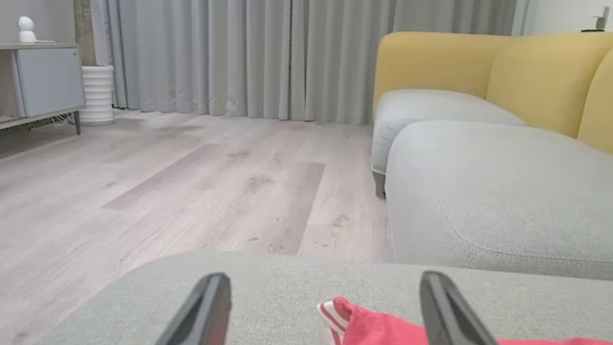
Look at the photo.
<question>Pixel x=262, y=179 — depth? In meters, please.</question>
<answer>2.12</answer>
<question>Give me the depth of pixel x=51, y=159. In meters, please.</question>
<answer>2.30</answer>
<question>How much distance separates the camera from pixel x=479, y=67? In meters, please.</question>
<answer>2.74</answer>
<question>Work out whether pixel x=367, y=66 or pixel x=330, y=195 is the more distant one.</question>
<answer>pixel x=367, y=66</answer>
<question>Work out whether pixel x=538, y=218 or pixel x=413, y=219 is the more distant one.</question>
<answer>pixel x=413, y=219</answer>
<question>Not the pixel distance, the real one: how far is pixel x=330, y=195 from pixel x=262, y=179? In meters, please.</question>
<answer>0.35</answer>
